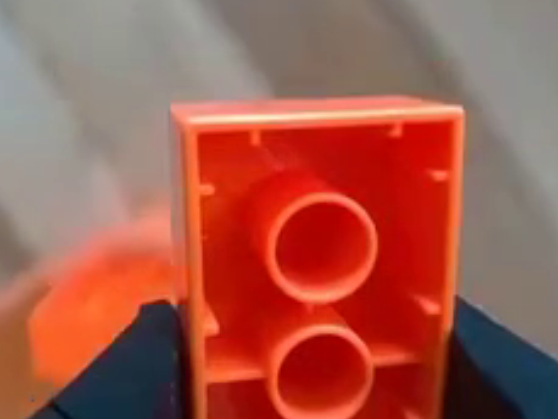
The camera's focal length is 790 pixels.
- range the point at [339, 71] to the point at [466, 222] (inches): 2.1
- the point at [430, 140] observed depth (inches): 3.6
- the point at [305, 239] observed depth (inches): 3.7
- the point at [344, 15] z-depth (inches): 8.2
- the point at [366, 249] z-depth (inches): 3.6
